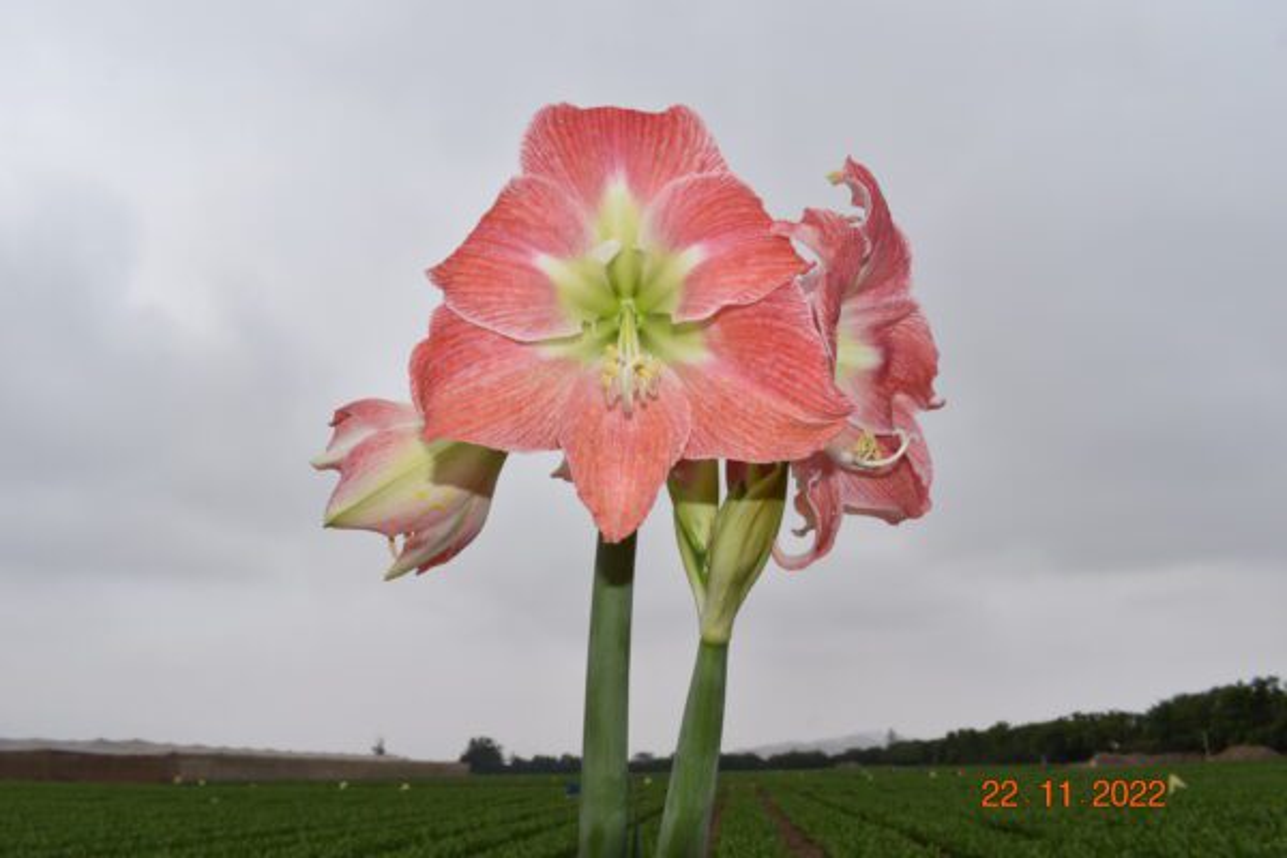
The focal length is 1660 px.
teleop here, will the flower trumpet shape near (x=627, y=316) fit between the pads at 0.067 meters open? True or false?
false
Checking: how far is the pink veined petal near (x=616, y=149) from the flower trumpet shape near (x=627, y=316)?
The actual distance between the pink veined petal near (x=616, y=149) and the flower trumpet shape near (x=627, y=316) is close to 0.066 meters.
